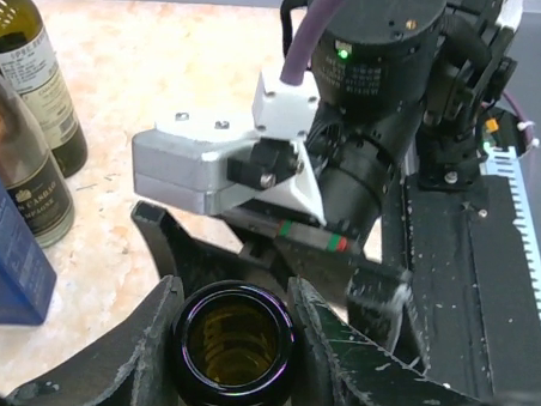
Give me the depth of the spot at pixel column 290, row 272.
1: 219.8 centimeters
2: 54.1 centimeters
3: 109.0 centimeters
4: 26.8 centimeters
4: 26.8 centimeters
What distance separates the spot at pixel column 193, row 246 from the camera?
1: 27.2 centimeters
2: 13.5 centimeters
1: 27.2 centimeters
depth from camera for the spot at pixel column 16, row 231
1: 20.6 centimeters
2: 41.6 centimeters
2: 41.6 centimeters
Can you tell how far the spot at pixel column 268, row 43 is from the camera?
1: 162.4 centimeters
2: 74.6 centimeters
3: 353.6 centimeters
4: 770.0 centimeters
2: 74.6 centimeters
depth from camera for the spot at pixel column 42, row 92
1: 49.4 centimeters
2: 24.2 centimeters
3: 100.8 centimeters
1: 49.4 centimeters
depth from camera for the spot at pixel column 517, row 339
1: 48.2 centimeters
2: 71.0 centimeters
1: 48.2 centimeters
